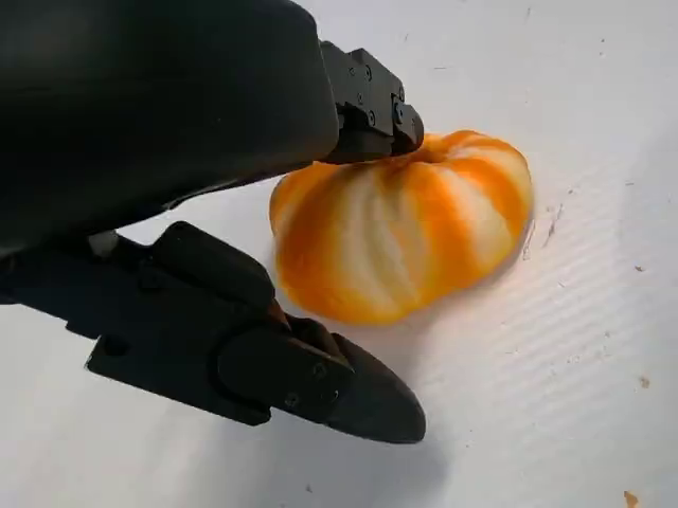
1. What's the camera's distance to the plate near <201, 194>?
I can't find the plate in this picture.
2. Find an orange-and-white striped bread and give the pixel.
<413, 237>
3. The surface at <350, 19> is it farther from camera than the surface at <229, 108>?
yes
